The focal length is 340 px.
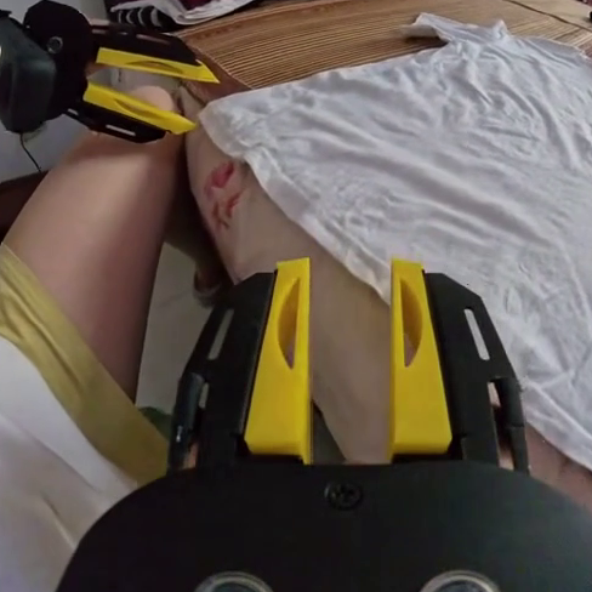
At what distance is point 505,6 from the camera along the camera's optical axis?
0.74 metres

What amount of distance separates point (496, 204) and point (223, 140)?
324 millimetres

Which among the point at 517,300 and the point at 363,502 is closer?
the point at 363,502

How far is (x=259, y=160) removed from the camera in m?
0.35

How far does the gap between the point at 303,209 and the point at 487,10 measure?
1.07 meters

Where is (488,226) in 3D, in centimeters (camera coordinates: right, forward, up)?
(18.2, 28.5, 6.1)

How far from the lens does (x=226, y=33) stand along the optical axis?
25.25 inches

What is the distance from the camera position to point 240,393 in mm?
75

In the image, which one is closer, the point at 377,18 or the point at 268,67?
the point at 268,67

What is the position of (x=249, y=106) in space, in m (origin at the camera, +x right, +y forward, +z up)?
(-0.070, 0.411, 0.250)

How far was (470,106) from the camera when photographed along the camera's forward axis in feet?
1.28

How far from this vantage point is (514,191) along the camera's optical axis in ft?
0.96

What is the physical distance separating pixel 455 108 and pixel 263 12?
2.261 ft

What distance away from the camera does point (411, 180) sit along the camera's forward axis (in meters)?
0.32

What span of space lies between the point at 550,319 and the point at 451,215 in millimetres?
134

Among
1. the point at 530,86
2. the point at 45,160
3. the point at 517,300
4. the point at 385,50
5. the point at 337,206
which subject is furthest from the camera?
the point at 45,160

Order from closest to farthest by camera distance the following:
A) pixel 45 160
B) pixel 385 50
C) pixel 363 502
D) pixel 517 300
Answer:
1. pixel 363 502
2. pixel 517 300
3. pixel 385 50
4. pixel 45 160

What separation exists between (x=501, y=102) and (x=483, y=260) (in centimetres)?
31.1

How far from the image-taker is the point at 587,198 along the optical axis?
0.922 ft

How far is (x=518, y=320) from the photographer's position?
248 mm

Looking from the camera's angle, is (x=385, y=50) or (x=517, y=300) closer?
(x=517, y=300)

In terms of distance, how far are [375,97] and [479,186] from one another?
216mm

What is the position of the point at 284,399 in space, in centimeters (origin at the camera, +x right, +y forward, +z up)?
(-0.3, 7.4, -2.2)
